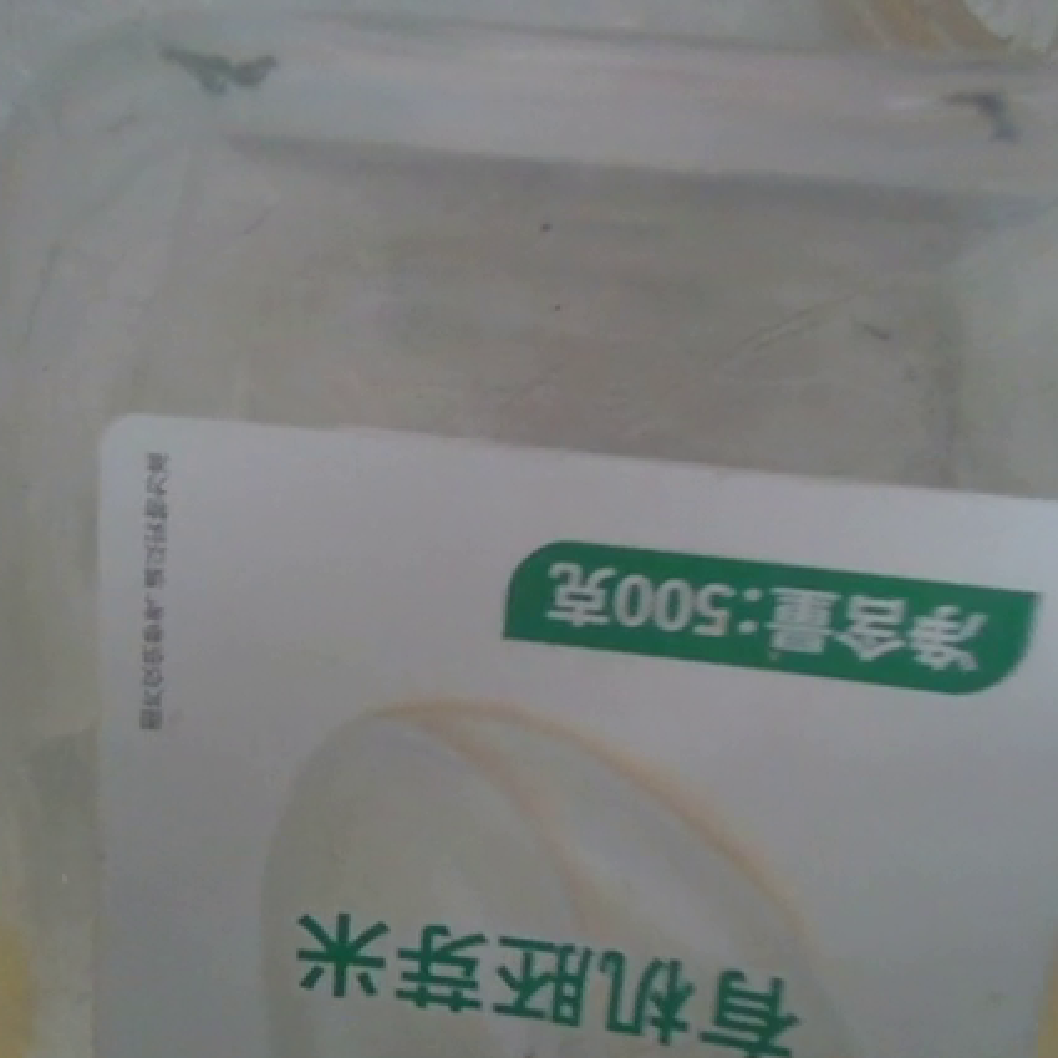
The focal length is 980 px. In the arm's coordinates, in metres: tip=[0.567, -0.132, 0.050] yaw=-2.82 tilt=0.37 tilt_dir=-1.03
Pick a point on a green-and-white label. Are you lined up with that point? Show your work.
Green-and-white label: pixel (588, 820)
Going straight down, the gripper lands at: (529, 876)
Offset right in the image ≈ 0.007 m
Offset up in the image ≈ 0.025 m
Image right, in the arm's axes = (cos(yaw), sin(yaw)) = (cos(-2.82), sin(-2.82)) = (-0.949, -0.316)
Image up, in the arm's axes = (-sin(yaw), cos(yaw)) = (0.316, -0.949)
Move = offset right · image right + offset up · image up = 0.007 · (-0.949, -0.316) + 0.025 · (0.316, -0.949) = (0.001, -0.026) m
Target = tip + move = (0.567, -0.132) + (0.001, -0.026) = (0.568, -0.158) m
Length of the move = √(0.001² + (-0.026)²) = 0.026 m
Lined up (within 0.02 m)? 0.026 ≥ 0.02, so no
